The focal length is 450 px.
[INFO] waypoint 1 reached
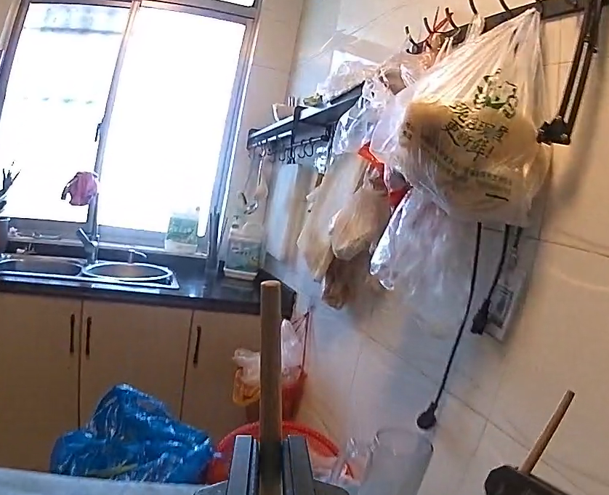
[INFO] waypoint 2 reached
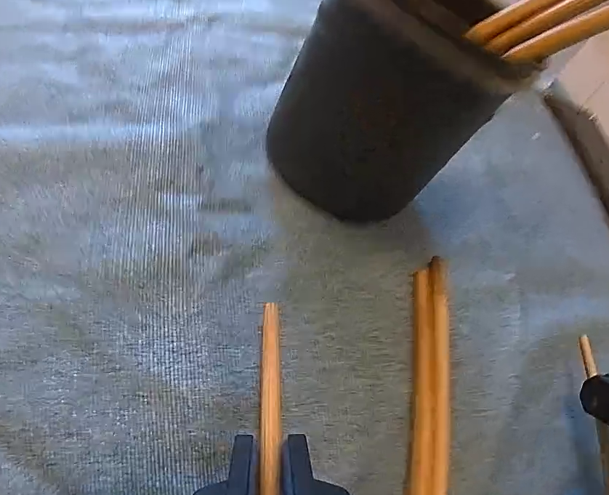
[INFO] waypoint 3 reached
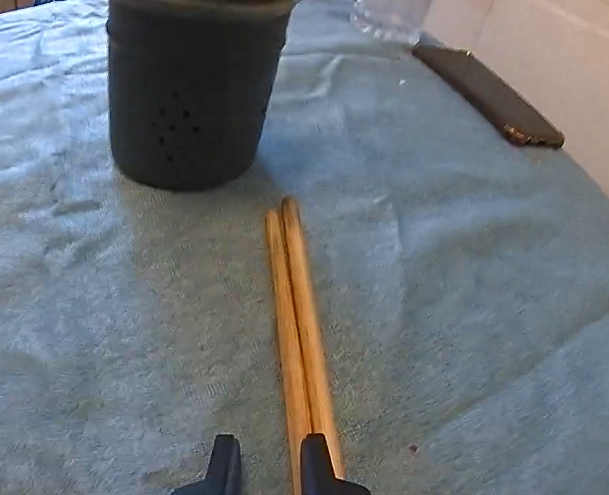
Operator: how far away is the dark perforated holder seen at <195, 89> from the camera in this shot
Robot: 16.2 centimetres
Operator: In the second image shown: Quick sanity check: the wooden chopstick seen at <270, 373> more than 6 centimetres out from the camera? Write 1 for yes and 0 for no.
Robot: 1
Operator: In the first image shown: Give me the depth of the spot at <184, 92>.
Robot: 192.6 centimetres
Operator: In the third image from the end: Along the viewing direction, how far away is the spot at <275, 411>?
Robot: 11.0 centimetres
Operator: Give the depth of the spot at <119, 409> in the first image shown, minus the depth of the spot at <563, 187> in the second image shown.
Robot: 56.7 centimetres
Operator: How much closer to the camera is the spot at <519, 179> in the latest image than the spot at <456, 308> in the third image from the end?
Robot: 44.5 centimetres
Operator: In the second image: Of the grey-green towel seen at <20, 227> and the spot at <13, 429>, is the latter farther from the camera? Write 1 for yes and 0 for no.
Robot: 0
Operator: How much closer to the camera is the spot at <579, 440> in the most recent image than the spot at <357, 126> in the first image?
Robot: 75.4 centimetres
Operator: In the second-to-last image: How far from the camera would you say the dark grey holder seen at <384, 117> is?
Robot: 14.5 centimetres
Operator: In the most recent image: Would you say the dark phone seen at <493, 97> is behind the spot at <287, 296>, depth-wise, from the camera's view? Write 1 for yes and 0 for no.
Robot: 1
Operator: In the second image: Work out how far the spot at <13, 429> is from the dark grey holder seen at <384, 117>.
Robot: 15.3 centimetres
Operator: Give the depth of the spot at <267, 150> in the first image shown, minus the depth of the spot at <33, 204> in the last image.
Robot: 162.7 centimetres
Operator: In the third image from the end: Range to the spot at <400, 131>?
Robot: 62.3 centimetres
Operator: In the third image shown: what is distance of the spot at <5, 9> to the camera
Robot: 94.3 centimetres
